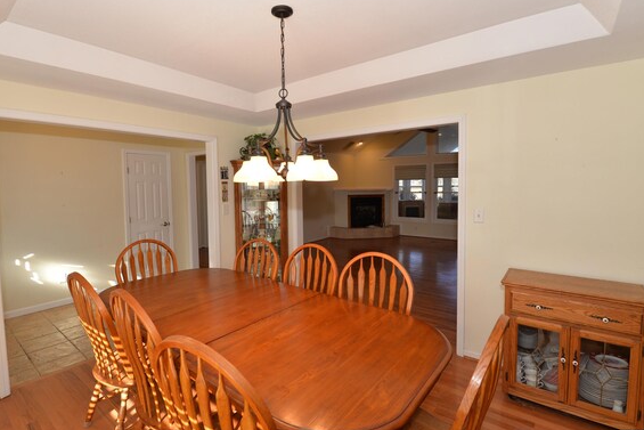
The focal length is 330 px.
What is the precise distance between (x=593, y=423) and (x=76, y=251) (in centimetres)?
516

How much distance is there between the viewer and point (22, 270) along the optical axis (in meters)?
3.64

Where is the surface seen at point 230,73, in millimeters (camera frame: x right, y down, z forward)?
(-784, -1210, 2754)

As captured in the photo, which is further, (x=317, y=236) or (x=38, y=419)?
(x=317, y=236)

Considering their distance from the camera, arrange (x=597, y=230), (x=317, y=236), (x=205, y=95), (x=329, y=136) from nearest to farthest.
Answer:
(x=597, y=230) < (x=205, y=95) < (x=329, y=136) < (x=317, y=236)

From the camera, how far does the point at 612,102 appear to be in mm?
2245

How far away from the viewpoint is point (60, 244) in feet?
12.8

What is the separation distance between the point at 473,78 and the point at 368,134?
1.08 meters

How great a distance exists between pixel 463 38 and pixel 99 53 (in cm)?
247

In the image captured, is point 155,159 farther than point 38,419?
Yes

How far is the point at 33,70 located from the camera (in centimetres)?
205

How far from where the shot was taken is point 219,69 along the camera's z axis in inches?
104

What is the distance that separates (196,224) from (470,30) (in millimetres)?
4629

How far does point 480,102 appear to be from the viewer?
8.77 ft

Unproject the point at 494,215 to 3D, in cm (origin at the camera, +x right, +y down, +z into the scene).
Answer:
(137, 0, 270)

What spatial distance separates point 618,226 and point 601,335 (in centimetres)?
76

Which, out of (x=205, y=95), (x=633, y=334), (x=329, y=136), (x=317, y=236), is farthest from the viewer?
(x=317, y=236)

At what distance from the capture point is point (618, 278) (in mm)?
2290

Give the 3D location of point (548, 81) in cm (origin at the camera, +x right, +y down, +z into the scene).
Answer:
(162, -96, 241)

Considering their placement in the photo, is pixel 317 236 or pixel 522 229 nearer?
pixel 522 229

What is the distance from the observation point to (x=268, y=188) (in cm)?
407

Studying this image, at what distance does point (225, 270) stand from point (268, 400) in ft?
5.51

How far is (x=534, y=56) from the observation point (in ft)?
6.79
